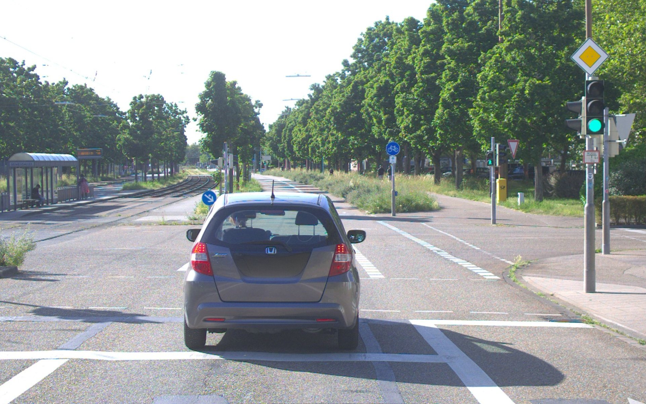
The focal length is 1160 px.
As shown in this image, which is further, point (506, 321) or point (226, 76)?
point (226, 76)

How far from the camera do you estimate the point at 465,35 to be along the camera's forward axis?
65.3 metres

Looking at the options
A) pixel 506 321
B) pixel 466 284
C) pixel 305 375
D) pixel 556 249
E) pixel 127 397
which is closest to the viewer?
pixel 127 397

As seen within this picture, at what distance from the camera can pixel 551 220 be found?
146 feet

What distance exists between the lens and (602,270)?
2158cm

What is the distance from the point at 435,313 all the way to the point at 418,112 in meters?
61.8

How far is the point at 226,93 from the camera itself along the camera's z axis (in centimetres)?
5467

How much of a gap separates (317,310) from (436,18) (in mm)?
69054

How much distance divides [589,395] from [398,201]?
4408 cm

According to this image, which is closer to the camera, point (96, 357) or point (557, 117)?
point (96, 357)

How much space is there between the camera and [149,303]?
50.9 feet

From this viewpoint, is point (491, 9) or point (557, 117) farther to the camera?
point (491, 9)

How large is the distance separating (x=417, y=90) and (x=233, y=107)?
2433 cm

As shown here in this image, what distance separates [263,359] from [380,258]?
14.8 m

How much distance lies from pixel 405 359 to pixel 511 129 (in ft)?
142

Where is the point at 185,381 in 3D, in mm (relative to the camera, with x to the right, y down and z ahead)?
(-1108, 1437, 9313)

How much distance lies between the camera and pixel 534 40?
51861mm

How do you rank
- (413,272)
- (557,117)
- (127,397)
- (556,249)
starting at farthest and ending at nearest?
(557,117) > (556,249) > (413,272) > (127,397)

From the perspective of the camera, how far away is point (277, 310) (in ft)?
33.4

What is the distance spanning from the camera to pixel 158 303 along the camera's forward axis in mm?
15534

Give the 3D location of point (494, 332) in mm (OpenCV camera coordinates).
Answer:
(1898, 1439, 12814)

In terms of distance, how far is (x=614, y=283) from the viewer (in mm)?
18935

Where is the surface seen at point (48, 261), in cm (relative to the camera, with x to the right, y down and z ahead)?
(-569, 121, 2391)
